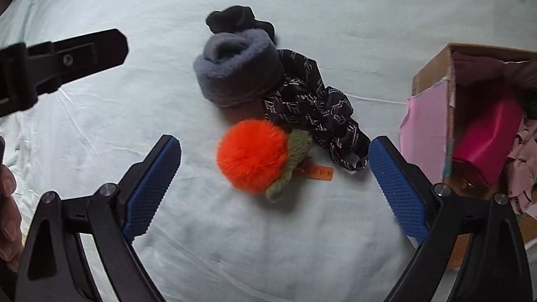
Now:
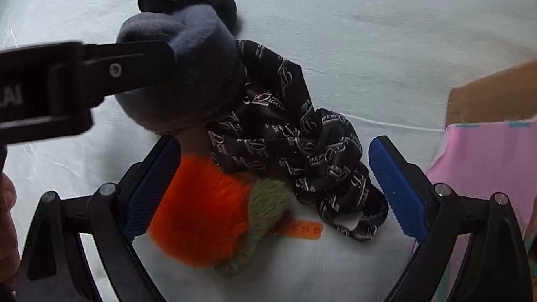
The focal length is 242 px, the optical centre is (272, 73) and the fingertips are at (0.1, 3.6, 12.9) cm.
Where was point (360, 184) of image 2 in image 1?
[353, 130]
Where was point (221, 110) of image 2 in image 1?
[270, 90]
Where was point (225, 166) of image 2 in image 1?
[274, 120]
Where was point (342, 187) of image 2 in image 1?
[342, 131]
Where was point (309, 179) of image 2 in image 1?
[322, 123]
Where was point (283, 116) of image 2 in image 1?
[307, 89]
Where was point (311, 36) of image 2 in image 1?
[322, 46]
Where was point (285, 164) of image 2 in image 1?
[308, 118]
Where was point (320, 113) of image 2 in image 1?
[327, 88]
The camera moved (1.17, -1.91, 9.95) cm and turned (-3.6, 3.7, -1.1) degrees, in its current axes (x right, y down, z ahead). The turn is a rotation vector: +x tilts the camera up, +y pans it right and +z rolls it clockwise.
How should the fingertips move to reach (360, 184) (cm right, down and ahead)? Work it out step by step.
In image 1: (353, 130)
Lens distortion: too large to triangulate
Depth by eye: about 11.2 cm
Right of the camera: about 4.7 cm
Down from the camera: about 5.9 cm
From the fingertips = (right, down, depth) - fingertips = (4.7, 5.9, 11.2) - (0.1, 3.6, 12.9) = (4.6, 2.3, -1.7) cm
If I closed now, would that point be between the fingertips? maybe
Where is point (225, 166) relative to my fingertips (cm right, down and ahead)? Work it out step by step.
In image 1: (274, 120)
Lens distortion: small
Corrected for the turn = (274, 120) rotated by (3.6, -3.7, 1.1) degrees = (258, 104)
Shift in y = 104 - 166 = -62 px
Pixels from centre = 104 - 73 = 31 px
Depth = (focal length * move down - pixels from centre * move ahead) / shift = (242 * (-1.91) - 31 * 9.95) / (-62) = (-462.22 - 308.45) / (-62) = -770.67 / (-62) = 12.4 cm
Right of the camera: about -2.6 cm
Down from the camera: about 5.1 cm
From the fingertips = (right, down, depth) - fingertips = (-2.6, 5.1, 12.4) - (0.1, 3.6, 12.9) = (-2.7, 1.5, -0.5) cm
If I closed now, would that point be between the fingertips? maybe
